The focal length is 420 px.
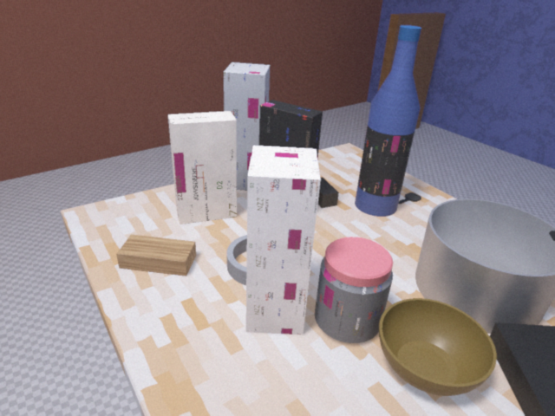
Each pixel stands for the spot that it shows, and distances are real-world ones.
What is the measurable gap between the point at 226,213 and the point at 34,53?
2333 mm

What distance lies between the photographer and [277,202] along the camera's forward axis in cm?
40.5

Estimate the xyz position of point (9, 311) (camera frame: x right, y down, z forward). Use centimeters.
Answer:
(-108.1, 41.7, 170.5)

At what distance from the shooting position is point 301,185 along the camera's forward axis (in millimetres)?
396

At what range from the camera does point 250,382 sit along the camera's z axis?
0.441 m

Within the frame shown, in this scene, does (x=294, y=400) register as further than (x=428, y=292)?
No

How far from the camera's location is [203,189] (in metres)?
0.665

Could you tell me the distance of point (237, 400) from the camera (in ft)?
1.387

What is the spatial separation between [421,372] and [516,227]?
27.4 cm

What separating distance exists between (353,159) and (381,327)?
54.3cm

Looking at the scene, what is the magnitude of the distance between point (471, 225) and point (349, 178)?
0.922 ft

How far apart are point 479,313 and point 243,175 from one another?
448mm

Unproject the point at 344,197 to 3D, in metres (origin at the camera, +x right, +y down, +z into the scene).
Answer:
(0.125, -0.020, 0.789)

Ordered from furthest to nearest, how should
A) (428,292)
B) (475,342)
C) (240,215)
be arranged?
1. (240,215)
2. (428,292)
3. (475,342)

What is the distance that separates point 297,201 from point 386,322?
18.5cm

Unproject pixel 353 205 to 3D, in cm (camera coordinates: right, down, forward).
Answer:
(13.7, -0.4, 76.3)

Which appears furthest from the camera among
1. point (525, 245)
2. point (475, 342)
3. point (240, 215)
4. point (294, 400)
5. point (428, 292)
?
point (240, 215)

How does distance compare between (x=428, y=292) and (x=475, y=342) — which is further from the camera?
(x=428, y=292)

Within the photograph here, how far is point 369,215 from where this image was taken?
0.738 metres

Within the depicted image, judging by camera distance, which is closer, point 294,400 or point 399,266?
point 294,400

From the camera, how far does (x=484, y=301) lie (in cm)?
49.4

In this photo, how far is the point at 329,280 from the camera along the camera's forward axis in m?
0.460

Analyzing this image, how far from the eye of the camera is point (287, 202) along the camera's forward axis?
0.405 metres
